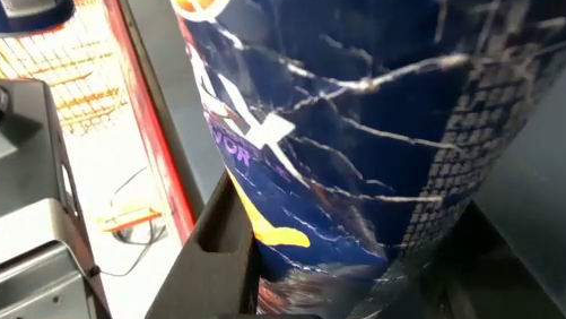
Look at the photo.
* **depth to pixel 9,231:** 0.359m
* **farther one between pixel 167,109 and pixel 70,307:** pixel 70,307
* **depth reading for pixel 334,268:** 0.078m
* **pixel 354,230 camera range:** 0.065m
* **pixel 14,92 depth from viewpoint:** 0.470m
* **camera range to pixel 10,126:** 0.437m
